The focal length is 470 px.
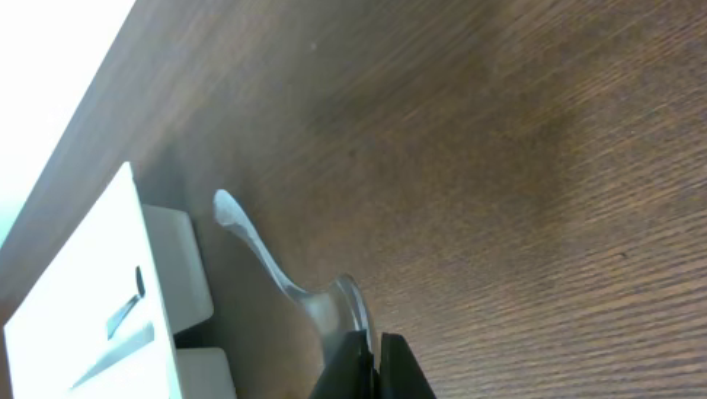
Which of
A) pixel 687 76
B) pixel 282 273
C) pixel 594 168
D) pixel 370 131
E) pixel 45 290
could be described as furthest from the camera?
pixel 45 290

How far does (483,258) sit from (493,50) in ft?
0.277

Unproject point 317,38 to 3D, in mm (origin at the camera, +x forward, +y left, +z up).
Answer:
(257, 19, 89)

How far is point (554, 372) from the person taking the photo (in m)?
0.174

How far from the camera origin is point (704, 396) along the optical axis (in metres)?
0.142

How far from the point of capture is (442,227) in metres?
0.206

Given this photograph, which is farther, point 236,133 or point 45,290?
point 45,290

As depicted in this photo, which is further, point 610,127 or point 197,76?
point 197,76

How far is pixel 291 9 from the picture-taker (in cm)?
27.3

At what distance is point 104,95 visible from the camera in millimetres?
481

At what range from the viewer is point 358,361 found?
0.259 ft

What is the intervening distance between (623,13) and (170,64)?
0.329 metres

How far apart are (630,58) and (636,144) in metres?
0.029

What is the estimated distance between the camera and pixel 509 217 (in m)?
0.184

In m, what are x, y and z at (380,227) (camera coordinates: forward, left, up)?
(0.231, -0.013, -0.014)

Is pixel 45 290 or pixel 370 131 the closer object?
pixel 370 131

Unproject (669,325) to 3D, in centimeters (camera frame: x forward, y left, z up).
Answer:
(14.8, -10.1, -4.0)

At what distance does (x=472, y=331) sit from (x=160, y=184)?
294mm

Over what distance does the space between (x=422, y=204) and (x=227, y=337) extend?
0.623 feet

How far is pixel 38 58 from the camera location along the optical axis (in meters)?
0.461

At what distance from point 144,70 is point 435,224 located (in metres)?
0.322

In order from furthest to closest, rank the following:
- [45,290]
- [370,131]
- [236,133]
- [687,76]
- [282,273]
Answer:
[45,290] > [236,133] > [282,273] > [370,131] > [687,76]

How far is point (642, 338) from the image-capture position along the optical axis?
153mm
